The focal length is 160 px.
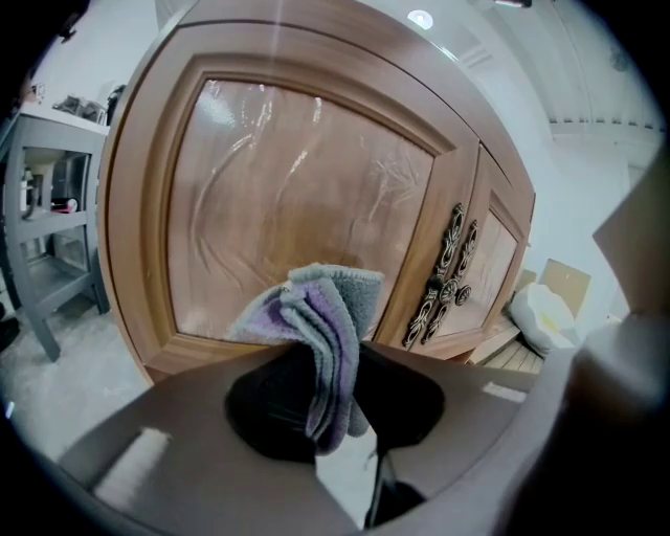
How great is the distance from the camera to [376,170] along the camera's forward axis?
9.4cm

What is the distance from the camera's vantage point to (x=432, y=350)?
0.187 metres

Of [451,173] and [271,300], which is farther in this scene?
[451,173]

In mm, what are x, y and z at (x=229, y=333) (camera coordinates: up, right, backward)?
(-53, -82, -104)

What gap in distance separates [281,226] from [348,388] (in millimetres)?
105

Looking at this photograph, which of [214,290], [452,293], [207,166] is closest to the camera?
[207,166]

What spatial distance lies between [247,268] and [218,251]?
2.1 centimetres

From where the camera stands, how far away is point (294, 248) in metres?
0.098

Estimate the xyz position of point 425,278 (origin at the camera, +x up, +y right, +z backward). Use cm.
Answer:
(-1.2, 7.9, -12.8)

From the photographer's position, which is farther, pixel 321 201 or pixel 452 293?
pixel 452 293

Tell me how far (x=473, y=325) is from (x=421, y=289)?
21.5cm

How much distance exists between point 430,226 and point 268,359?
0.462 feet

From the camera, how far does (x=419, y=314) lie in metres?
0.136

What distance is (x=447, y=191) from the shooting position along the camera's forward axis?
0.350 feet

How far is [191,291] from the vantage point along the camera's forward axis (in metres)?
0.086

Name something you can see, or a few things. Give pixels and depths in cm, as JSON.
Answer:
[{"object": "dark ornate metal door handles", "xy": [449, 284], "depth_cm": 11.1}, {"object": "folded grey-and-purple microfibre cloth", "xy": [315, 322], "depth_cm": 7.5}]

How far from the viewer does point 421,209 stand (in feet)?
0.366

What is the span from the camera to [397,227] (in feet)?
0.367
